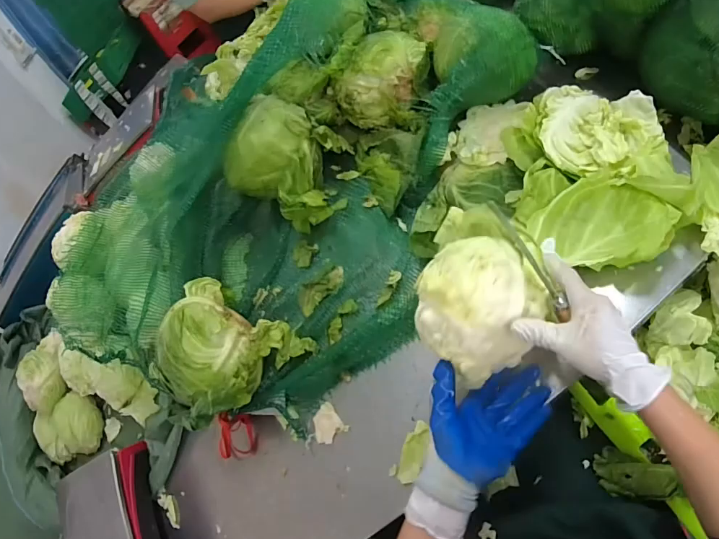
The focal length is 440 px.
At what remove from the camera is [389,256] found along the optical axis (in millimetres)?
613

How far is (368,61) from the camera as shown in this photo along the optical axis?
2.027 ft

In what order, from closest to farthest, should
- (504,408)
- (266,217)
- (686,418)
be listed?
1. (686,418)
2. (504,408)
3. (266,217)

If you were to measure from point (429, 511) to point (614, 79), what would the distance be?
0.694m

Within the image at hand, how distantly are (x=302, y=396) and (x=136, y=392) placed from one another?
15.68 inches

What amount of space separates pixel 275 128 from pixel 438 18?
321mm

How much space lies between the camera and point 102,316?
2.323 feet

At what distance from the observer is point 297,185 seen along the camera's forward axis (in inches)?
25.72

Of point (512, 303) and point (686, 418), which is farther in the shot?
point (512, 303)

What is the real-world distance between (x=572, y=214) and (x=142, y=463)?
781 mm

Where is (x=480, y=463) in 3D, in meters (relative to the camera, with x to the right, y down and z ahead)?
(0.108, 0.189, 0.389)

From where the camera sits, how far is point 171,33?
2.487 meters

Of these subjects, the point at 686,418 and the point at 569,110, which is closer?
the point at 686,418

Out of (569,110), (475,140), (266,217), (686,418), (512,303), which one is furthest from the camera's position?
(266,217)

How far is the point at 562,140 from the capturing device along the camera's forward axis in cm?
51.2

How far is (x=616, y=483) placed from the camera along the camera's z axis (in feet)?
1.372

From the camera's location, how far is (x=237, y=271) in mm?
748

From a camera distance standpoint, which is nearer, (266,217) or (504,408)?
(504,408)

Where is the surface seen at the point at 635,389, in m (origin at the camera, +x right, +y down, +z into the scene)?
(0.221, 0.102, 0.303)

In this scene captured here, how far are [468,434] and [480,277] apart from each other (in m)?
0.158

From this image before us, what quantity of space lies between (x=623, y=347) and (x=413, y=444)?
276 millimetres

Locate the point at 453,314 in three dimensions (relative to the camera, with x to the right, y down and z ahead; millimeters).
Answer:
(85, 41, 397)

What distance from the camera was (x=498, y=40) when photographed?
534 mm
